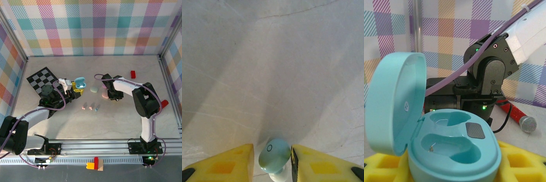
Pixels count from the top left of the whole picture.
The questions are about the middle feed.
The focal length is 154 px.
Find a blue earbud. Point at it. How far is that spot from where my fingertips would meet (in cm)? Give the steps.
Where the fingertips would meet: pixel (272, 152), depth ≈ 9.3 cm
Blue earbud: pixel (274, 156), depth ≈ 8.7 cm
Ahead = object depth - fingertip depth = 8.7 - 9.3 = -0.6 cm
Right of the fingertips ≈ 0.1 cm
Down from the fingertips ≈ 0.0 cm
Total distance = √(ahead² + right² + down²) = √((-0.6)² + 0.1² + 0.0²) = 0.6 cm
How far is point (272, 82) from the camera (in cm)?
8.8
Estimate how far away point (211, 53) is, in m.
0.076
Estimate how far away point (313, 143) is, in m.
0.108
